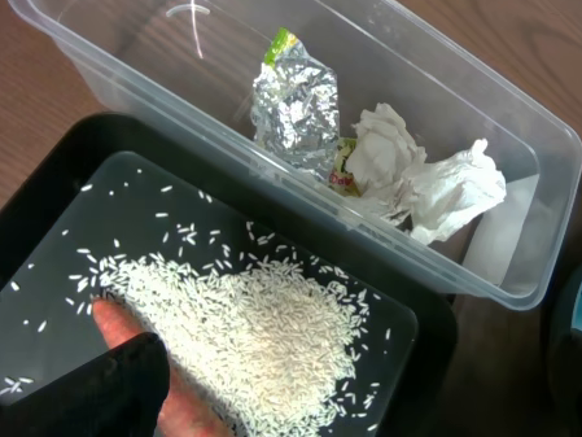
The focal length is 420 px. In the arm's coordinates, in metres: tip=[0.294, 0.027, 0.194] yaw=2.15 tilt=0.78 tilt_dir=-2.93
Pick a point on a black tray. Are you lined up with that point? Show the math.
Black tray: pixel (29, 244)
Where the gripper would land if it went straight down: (251, 328)
Offset right in the image ≈ -0.130 m
Offset up in the image ≈ 0.046 m
Image right, in the arm's axes = (cos(yaw), sin(yaw)) = (cos(2.15), sin(2.15)) = (-0.547, 0.837)
Image up, in the arm's axes = (-sin(yaw), cos(yaw)) = (-0.837, -0.547)
Move = offset right × image right + offset up × image up = -0.130 × (-0.547, 0.837) + 0.046 × (-0.837, -0.547) = (0.033, -0.134) m
New position = tip + move = (0.294, 0.027) + (0.033, -0.134) = (0.327, -0.107) m
Distance to move = √(0.033² + (-0.134)²) = 0.138 m
Lined up (within 0.02 m)? 0.138 ≥ 0.02, so no
